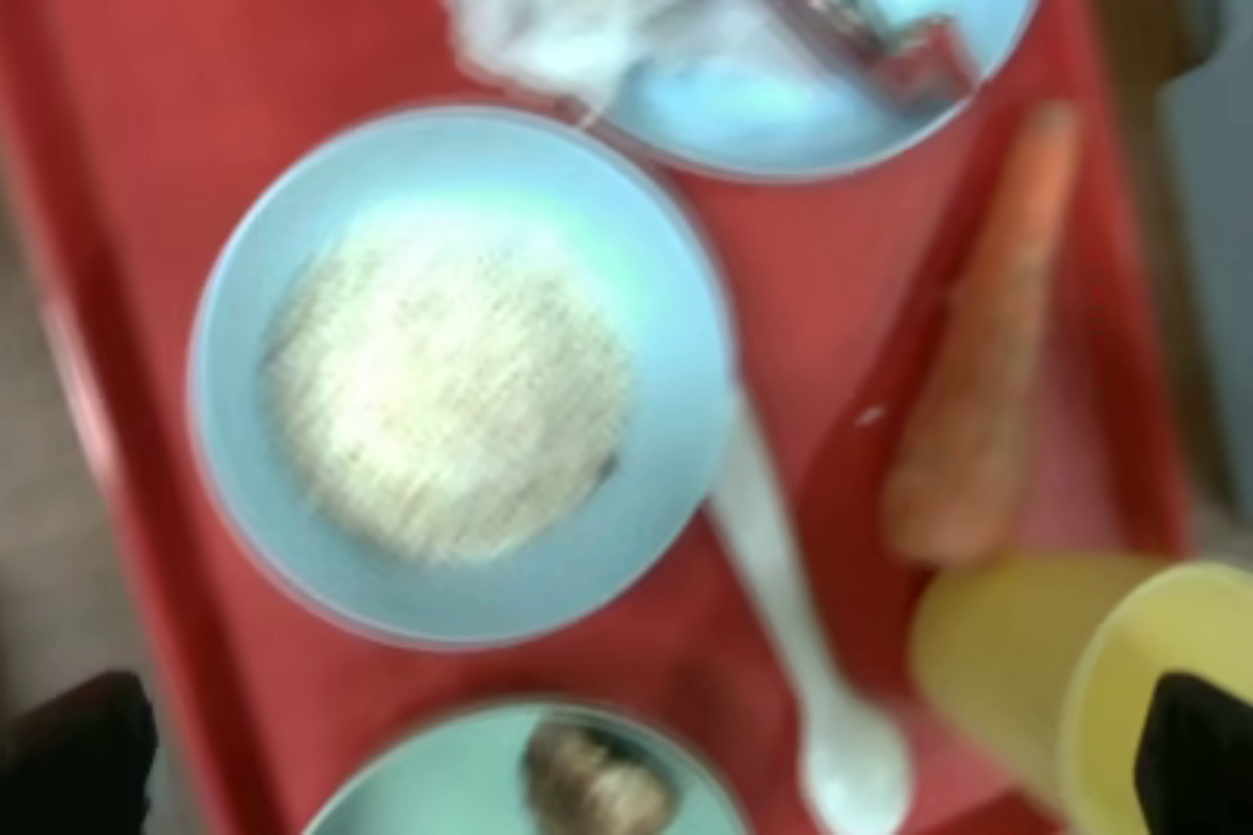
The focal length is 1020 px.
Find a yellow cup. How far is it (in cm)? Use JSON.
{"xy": [1051, 637], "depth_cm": 24.0}
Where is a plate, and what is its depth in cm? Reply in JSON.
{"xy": [490, 160], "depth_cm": 23.8}
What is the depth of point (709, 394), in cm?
24.7
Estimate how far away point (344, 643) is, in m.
0.261
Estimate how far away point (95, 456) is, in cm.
23.4
